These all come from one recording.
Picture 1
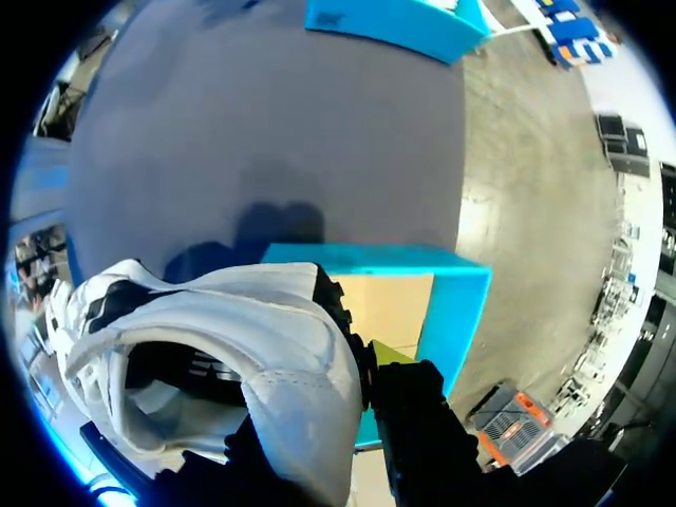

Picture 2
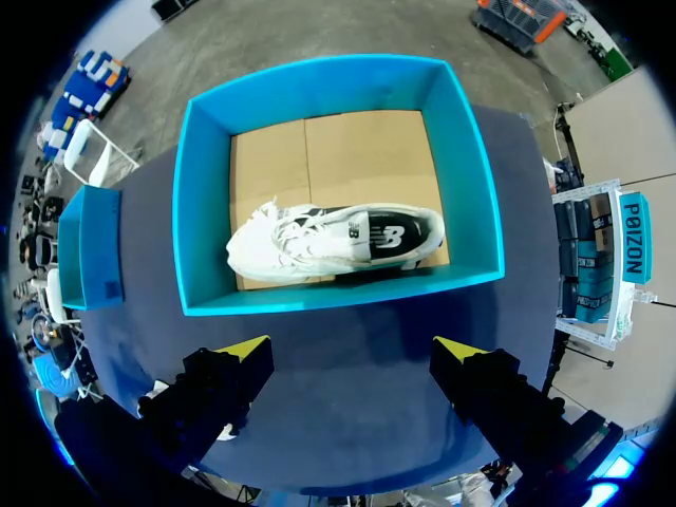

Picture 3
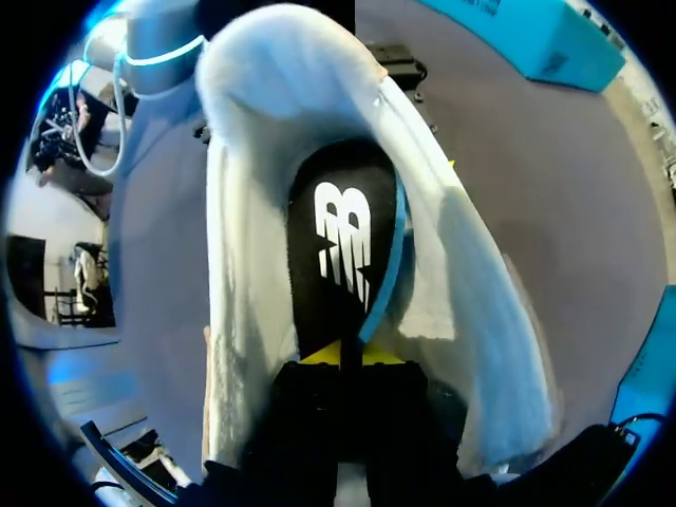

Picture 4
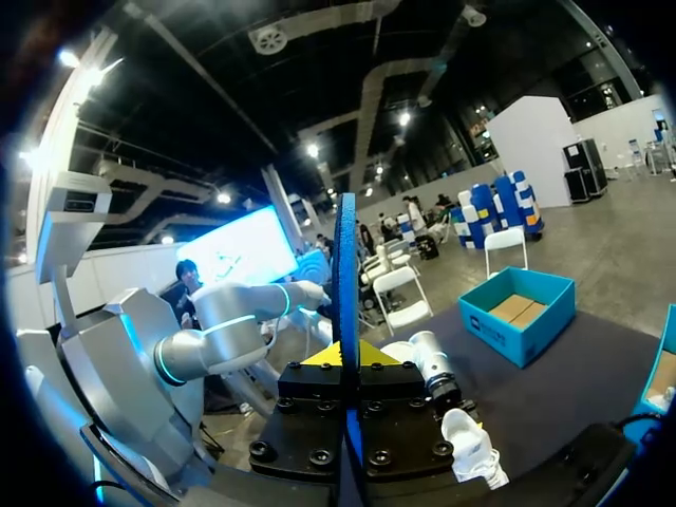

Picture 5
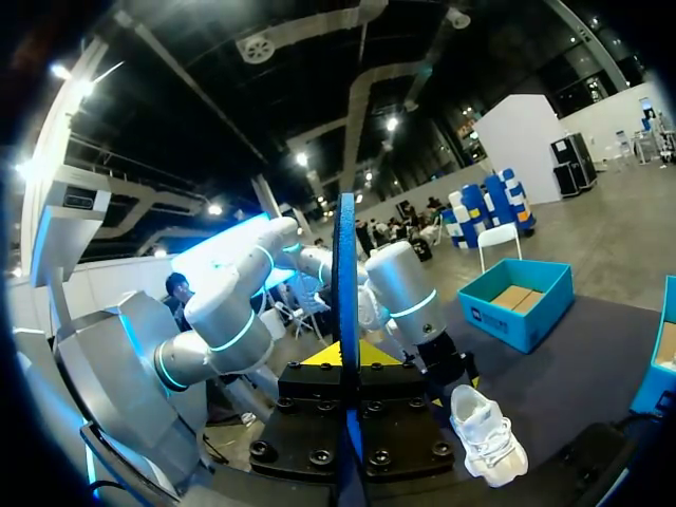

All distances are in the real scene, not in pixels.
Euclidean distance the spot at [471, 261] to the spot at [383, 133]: 4833 millimetres
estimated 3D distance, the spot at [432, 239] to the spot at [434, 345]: 5758 millimetres
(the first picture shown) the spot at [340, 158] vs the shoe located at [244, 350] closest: the shoe located at [244, 350]
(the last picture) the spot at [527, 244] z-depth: 2752 millimetres
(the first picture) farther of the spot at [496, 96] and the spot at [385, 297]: the spot at [496, 96]
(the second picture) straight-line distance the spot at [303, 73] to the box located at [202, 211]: 235 millimetres
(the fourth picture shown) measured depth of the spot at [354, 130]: 5479 millimetres
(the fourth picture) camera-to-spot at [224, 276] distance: 1720 millimetres
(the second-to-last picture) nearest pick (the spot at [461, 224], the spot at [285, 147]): the spot at [461, 224]
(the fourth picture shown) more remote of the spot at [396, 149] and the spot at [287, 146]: the spot at [396, 149]
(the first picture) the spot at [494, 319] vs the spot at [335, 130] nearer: the spot at [335, 130]
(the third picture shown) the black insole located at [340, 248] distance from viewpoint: 103 millimetres
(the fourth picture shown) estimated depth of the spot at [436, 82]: 4285 millimetres
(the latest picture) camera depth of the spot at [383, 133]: 6065 millimetres
